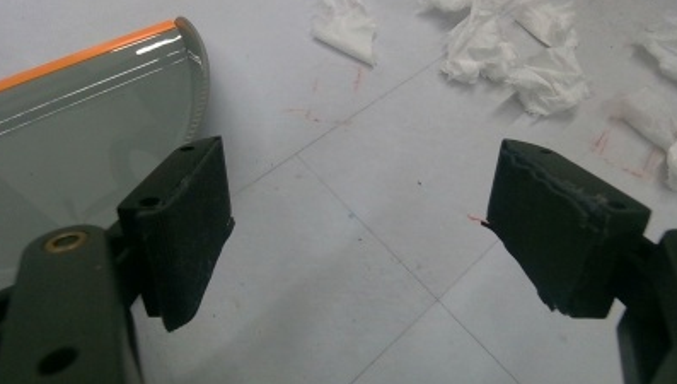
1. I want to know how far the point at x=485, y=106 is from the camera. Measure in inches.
That's 7.7in.
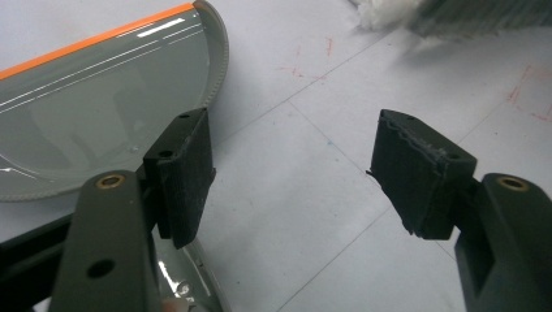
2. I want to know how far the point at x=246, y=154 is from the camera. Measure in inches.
That's 6.7in.
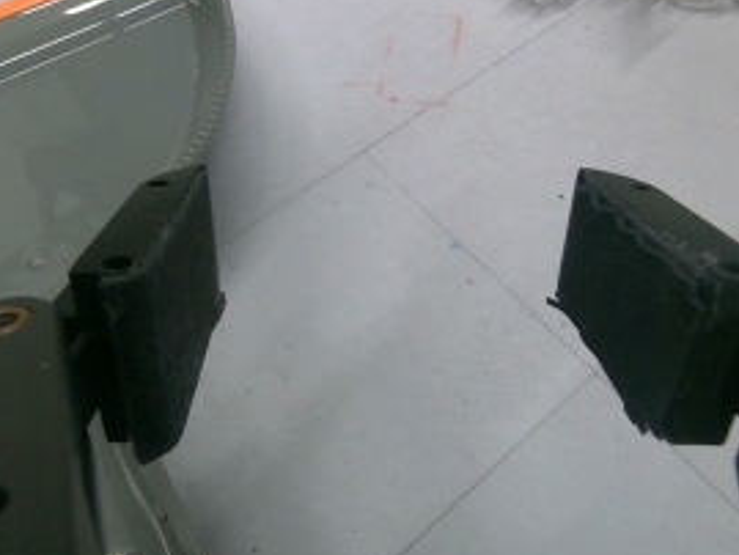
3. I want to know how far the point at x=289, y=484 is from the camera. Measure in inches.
That's 5.5in.
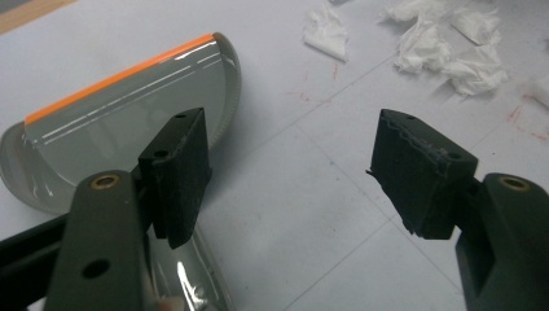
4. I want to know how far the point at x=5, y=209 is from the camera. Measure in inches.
That's 7.6in.
